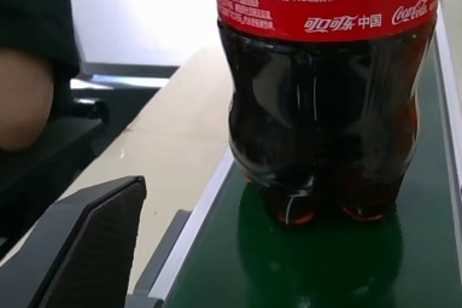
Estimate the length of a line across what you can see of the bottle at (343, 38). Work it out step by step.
Real size ≈ 5.9 cm
Edge pixels: (221, 38), (430, 38)
Apparent size = 430 - 221 = 209 px
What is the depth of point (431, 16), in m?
0.127
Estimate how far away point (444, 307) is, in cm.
12.6
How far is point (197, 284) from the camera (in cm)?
13.7
